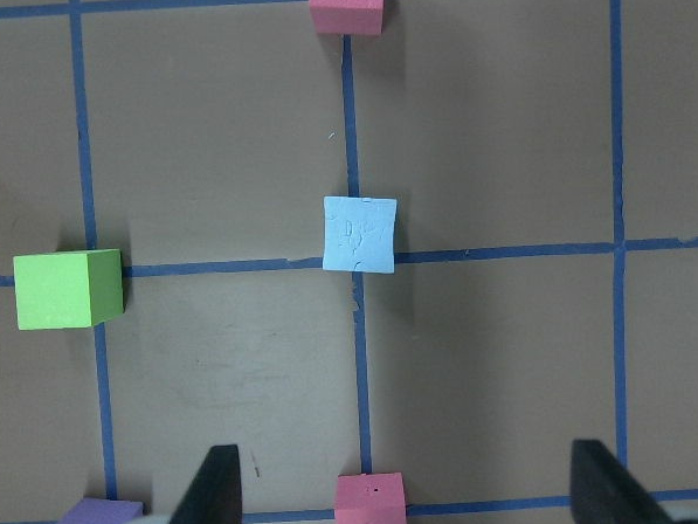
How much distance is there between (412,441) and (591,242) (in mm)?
244

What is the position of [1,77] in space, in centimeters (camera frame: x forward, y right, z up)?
(48.4, -30.8, 16.3)

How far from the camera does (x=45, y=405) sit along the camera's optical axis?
50.3cm

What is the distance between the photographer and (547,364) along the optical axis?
49.4 centimetres

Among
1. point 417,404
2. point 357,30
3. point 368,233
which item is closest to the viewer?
point 368,233

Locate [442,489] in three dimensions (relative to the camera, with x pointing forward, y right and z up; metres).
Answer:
(0.503, 0.087, -0.211)

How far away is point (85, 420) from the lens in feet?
1.65

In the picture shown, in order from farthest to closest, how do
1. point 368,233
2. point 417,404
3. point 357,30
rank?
point 417,404 > point 357,30 > point 368,233

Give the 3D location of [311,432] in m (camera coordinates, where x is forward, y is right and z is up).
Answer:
(0.502, -0.034, -0.157)

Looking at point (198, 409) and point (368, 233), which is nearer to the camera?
point (368, 233)

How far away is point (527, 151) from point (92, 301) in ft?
1.28

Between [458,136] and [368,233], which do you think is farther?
[458,136]

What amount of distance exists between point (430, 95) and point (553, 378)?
280 mm

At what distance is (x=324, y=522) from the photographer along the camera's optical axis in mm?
506

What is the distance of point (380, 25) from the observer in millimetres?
454

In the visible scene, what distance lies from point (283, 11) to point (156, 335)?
1.021 ft

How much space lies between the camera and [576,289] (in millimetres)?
489

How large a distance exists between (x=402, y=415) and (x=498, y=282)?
15.1cm

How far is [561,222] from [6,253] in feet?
1.65

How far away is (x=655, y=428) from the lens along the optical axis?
49.6 centimetres

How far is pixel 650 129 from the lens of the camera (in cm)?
47.9

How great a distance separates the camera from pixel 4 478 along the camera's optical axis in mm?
508
